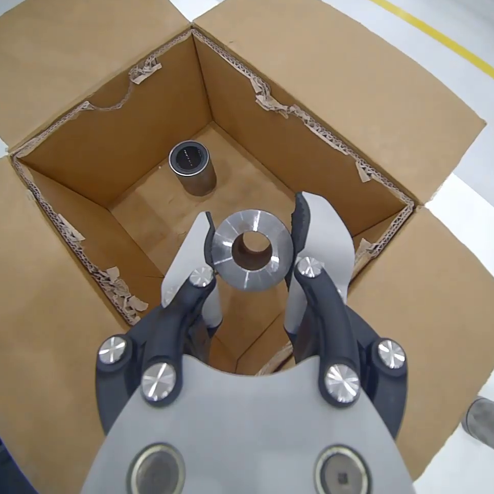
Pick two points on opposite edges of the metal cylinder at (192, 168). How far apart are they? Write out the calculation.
Real size ≈ 4.7 cm
Edges: (175, 175), (211, 162)
Size in pixels = √((211 − 175)² + (175 − 162)²) = 38 px
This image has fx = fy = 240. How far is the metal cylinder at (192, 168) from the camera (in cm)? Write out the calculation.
Distance from the camera = focal length × real size / size in pixels = 240 × 4.7 / 38 = 29.7 cm
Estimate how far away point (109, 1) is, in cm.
24.0
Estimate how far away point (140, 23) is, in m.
0.246
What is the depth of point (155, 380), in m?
0.056
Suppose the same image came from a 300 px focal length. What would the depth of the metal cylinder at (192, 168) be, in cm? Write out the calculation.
Distance from the camera = focal length × real size / size in pixels = 300 × 4.7 / 38 = 37.1 cm
